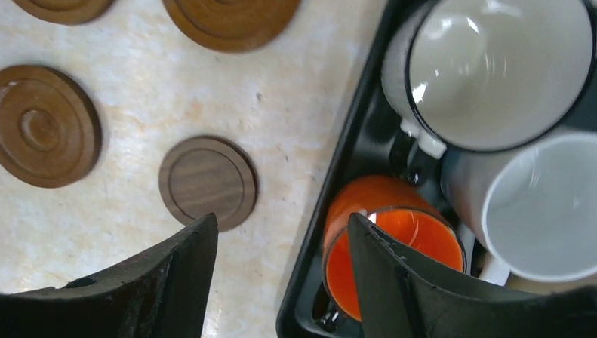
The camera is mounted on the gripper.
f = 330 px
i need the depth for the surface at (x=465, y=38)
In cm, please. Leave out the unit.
24.5
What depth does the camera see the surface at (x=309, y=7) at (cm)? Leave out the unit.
24.8
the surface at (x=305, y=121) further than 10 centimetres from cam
yes
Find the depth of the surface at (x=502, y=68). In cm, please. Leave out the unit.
23.3
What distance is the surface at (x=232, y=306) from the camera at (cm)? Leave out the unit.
32.5
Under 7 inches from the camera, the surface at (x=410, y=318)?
yes
